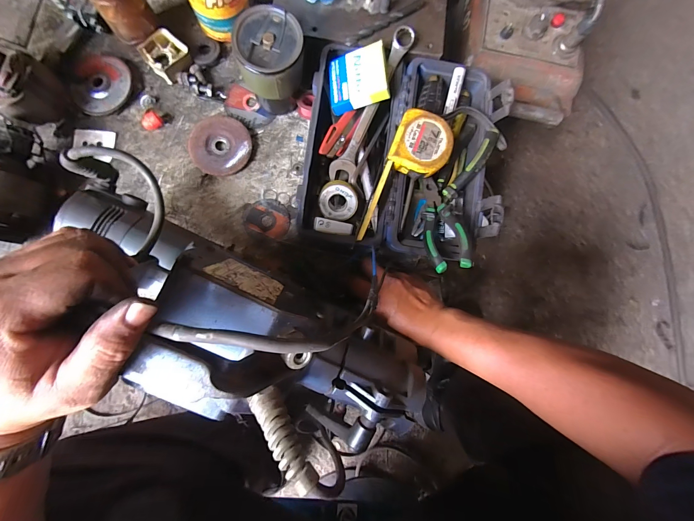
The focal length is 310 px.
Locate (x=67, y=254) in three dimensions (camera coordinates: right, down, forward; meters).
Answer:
(-0.149, -0.003, 0.164)

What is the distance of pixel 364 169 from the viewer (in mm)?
436

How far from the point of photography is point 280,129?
47.7 centimetres

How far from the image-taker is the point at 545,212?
801 millimetres

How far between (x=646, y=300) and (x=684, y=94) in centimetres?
58.6

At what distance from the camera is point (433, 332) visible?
369 mm

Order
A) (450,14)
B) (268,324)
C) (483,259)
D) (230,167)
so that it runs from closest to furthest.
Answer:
(268,324) → (230,167) → (450,14) → (483,259)

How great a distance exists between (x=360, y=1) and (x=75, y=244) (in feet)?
1.513

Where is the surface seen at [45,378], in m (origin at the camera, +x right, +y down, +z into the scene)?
(-0.154, 0.060, 0.156)

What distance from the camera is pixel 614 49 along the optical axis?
846 millimetres

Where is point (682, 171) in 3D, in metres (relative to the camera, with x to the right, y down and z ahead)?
(0.901, -0.239, 0.823)

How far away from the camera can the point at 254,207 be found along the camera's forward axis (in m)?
0.458

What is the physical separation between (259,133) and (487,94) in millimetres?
337

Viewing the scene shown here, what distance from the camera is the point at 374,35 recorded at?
1.376 ft

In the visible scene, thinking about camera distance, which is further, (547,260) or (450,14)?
(547,260)

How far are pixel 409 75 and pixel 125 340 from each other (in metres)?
0.445

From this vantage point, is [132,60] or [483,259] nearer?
[132,60]

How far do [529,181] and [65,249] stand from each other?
3.017ft

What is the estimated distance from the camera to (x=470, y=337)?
1.128 ft

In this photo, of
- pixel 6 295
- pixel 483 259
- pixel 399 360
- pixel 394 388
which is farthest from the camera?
pixel 483 259

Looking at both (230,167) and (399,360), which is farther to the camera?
(230,167)

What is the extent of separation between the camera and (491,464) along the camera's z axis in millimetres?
452
